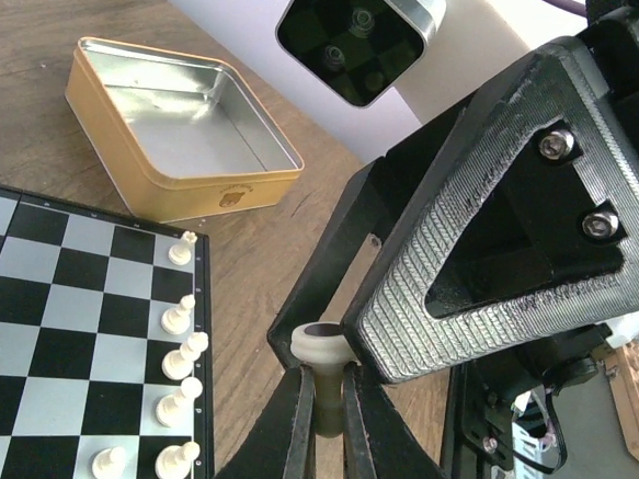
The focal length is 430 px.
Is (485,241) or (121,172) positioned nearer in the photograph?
(485,241)

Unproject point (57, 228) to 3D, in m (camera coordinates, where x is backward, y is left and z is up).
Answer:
(-0.309, 0.188, 0.008)

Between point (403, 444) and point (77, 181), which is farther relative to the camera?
point (77, 181)

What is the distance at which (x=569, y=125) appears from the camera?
9.4 centimetres

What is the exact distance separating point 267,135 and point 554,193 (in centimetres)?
43.6

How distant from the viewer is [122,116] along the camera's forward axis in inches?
14.05

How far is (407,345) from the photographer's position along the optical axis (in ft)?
0.288

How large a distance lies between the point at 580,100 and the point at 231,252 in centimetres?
35.1

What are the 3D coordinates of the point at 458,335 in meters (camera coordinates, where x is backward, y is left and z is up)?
(-0.090, -0.030, -0.020)

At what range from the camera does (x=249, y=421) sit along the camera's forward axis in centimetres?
31.6

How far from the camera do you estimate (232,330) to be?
35.7 cm

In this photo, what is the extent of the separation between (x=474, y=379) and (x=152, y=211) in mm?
377

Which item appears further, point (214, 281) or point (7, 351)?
point (214, 281)

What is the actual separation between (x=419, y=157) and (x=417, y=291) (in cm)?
6.2

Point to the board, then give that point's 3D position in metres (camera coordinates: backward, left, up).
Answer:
[71, 333], at (-0.269, 0.155, -0.059)

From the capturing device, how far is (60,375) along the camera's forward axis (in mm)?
251

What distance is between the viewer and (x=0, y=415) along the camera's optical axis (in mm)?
224

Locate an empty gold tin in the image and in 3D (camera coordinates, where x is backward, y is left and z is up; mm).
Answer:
[181, 135], at (-475, 152, 115)

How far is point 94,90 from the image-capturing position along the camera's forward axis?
377mm
